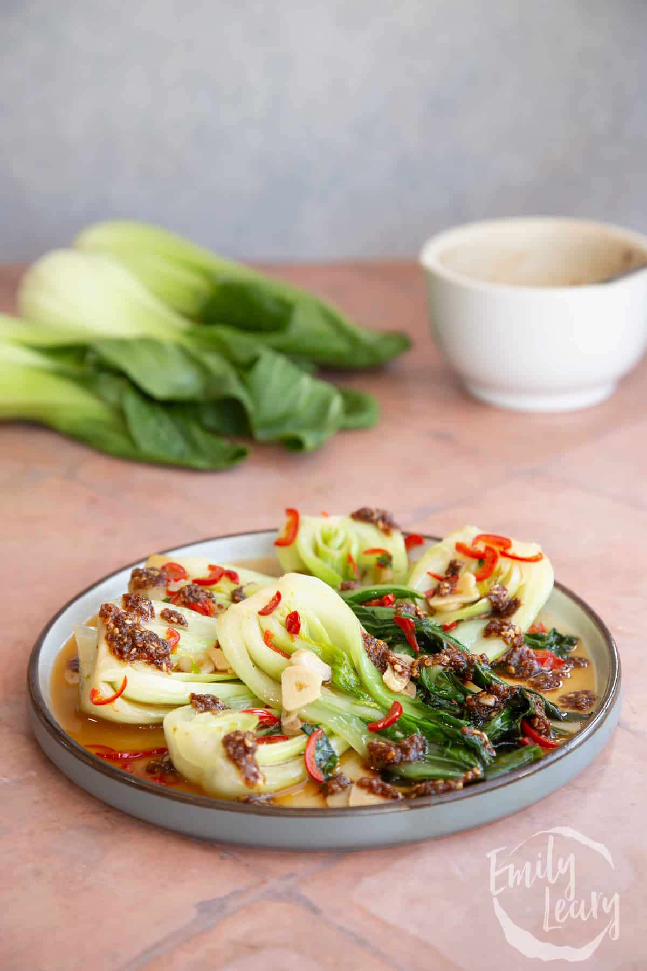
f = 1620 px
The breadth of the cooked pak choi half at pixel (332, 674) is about 6 centimetres.
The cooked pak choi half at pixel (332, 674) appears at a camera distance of 71 centimetres.
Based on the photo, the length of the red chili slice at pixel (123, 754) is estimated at 3 centimetres.
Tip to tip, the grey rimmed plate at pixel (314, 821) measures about 23 centimetres.
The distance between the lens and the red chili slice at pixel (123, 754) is 70 centimetres.
